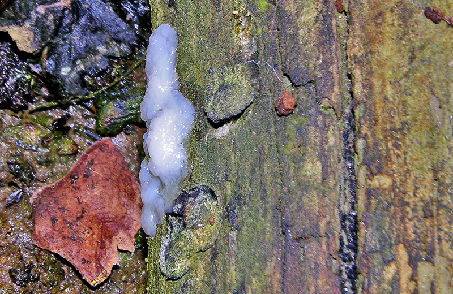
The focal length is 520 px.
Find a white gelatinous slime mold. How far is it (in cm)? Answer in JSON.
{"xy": [163, 129], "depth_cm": 11.9}
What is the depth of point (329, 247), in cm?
9.5
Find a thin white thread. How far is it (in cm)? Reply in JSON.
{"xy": [268, 65], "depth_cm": 10.4}
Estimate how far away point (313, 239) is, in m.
0.096
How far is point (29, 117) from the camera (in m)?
0.135
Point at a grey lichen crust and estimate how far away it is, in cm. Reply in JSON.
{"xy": [189, 230], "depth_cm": 10.6}
